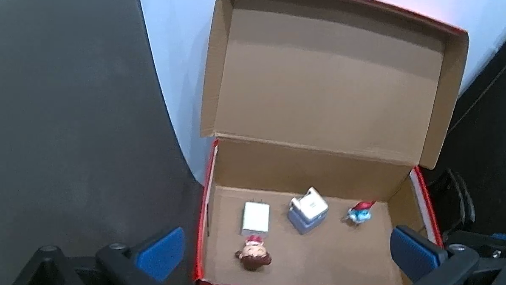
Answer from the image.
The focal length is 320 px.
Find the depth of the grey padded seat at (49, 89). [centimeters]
Approx. 15 centimeters.
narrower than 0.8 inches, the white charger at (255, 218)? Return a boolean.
False
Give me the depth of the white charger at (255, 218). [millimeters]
Approx. 457 millimeters.
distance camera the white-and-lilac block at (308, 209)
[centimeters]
Approx. 46 centimeters.
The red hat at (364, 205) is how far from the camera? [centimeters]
Approx. 47 centimeters.
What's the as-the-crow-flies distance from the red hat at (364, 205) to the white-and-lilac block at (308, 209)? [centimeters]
Approx. 9 centimeters.
